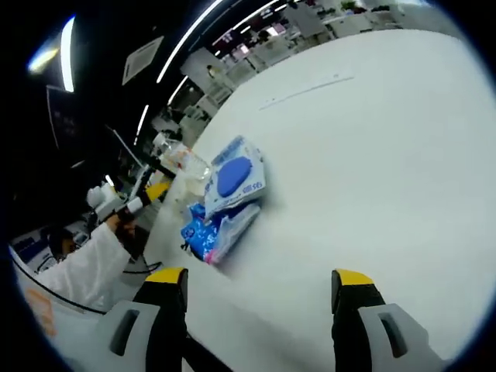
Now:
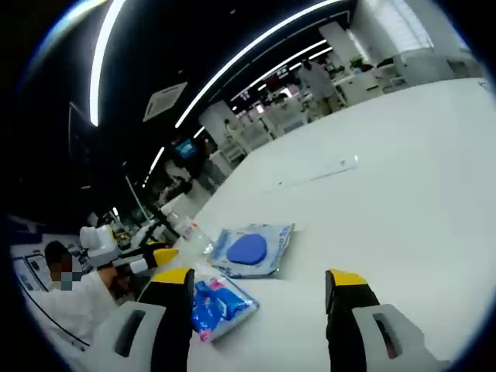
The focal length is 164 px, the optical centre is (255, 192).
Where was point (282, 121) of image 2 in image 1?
[269, 58]
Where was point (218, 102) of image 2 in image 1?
[199, 50]
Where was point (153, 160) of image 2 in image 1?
[139, 119]
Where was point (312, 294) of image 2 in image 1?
[324, 185]
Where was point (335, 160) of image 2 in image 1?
[329, 74]
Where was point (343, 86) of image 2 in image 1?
[334, 25]
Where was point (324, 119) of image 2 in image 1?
[314, 48]
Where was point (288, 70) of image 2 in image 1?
[273, 10]
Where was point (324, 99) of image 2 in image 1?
[313, 36]
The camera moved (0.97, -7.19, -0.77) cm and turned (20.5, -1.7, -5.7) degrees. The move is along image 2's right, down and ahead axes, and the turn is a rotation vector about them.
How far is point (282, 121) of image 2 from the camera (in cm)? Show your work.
Match in image 1: (269, 58)
Lens distortion: too large to triangulate
Estimated depth ≈ 256.0 cm
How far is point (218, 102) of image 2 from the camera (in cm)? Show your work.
Match in image 1: (199, 50)
Lens distortion: too large to triangulate
Estimated depth ≈ 485.6 cm
